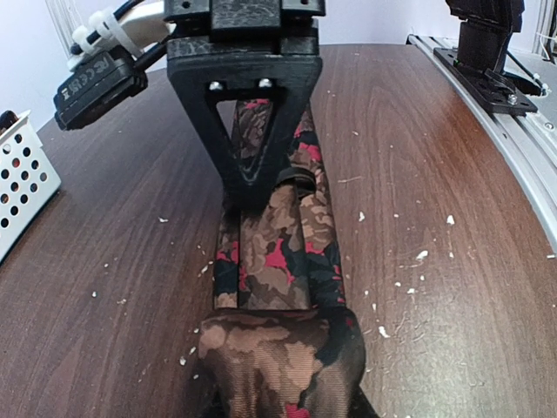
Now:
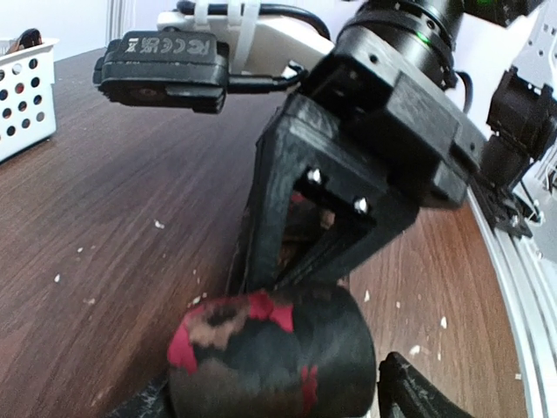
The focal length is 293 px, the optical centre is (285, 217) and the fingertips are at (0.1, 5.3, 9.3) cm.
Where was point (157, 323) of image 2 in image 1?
[176, 299]
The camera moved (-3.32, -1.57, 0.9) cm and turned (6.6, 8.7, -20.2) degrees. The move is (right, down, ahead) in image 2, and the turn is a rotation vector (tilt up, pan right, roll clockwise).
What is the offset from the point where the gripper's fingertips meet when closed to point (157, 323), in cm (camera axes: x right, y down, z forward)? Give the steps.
Match in image 1: (176, 299)
Lens distortion: large, but it has little effect on this depth
With the camera's turn undone = (176, 299) rotated by (-6.6, -8.7, 20.2) degrees = (87, 288)
Parallax in x = 87 - 157 = -70 px
Pixels from centre = 87 - 285 = -198 px
Depth = (focal length * move right - pixels from centre * move ahead) / parallax = (293 * (-3.32) - (-198) * 0.9) / (-70) = (-972.76 - (-178.2)) / (-70) = -794.56 / (-70) = 11.4 cm
Right of the camera ~ -5.6 cm
Down from the camera ~ 4.6 cm
From the fingertips = (right, down, depth) - fingertips = (-5.6, 4.6, 11.4) - (0.1, 5.3, 9.3) = (-5.7, -0.7, 2.1) cm
Between the fingers? no
